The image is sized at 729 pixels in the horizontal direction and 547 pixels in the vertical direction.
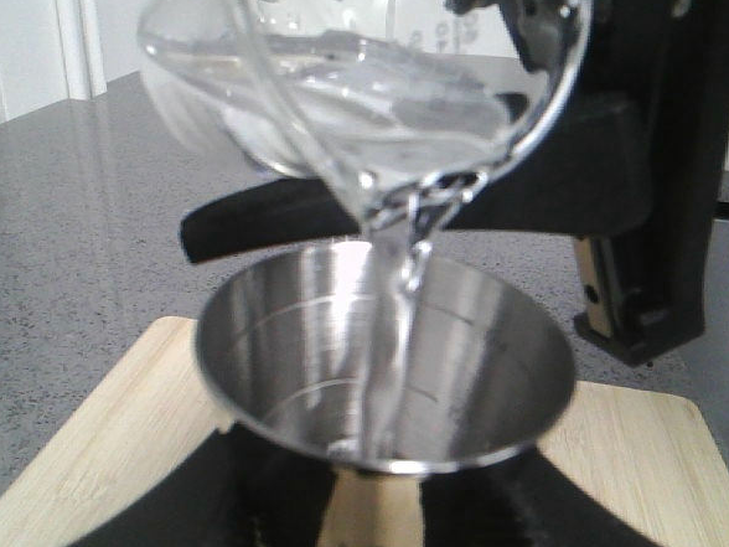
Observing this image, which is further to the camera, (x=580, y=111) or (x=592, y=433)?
(x=592, y=433)

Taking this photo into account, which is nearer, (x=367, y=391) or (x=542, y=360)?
(x=542, y=360)

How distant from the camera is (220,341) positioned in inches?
4.31

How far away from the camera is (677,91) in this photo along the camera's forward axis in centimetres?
9.6

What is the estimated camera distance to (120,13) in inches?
33.66

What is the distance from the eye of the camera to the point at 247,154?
0.091 metres

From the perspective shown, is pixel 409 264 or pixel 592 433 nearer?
pixel 409 264

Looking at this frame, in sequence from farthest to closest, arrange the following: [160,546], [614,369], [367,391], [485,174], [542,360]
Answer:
[614,369]
[367,391]
[542,360]
[485,174]
[160,546]

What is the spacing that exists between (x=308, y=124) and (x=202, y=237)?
0.028 metres

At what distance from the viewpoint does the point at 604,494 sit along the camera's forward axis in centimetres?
24.4

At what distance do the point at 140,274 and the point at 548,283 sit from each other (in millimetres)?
275

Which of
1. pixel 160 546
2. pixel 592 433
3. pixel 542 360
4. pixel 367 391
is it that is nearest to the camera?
pixel 160 546

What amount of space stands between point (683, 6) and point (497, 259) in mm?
369

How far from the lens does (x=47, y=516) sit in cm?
21.5

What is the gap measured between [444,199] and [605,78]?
3.7 centimetres

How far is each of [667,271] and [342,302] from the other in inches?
2.54

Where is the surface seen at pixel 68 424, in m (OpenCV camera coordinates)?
(-0.120, 0.061, 0.253)

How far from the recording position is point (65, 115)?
0.691m

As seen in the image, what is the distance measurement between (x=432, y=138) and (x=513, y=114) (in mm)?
12

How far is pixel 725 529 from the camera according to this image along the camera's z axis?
9.20 inches

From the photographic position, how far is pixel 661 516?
23.6 centimetres

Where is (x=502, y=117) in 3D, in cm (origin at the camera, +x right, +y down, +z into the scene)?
(2.0, -2.3, 9.0)

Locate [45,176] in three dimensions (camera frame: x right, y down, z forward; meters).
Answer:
(-0.276, -0.084, 0.531)
